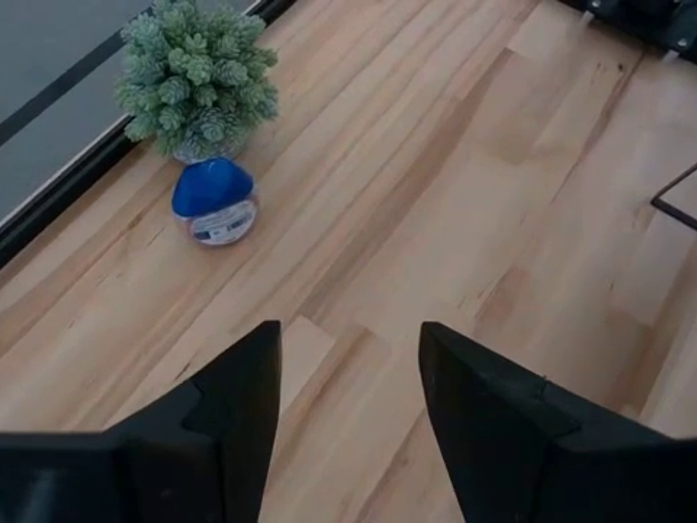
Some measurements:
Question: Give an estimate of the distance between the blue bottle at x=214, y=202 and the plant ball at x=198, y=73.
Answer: 10.3 cm

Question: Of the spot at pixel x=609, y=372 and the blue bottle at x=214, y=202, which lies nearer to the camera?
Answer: the blue bottle at x=214, y=202

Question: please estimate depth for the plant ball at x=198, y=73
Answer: 36.6 cm

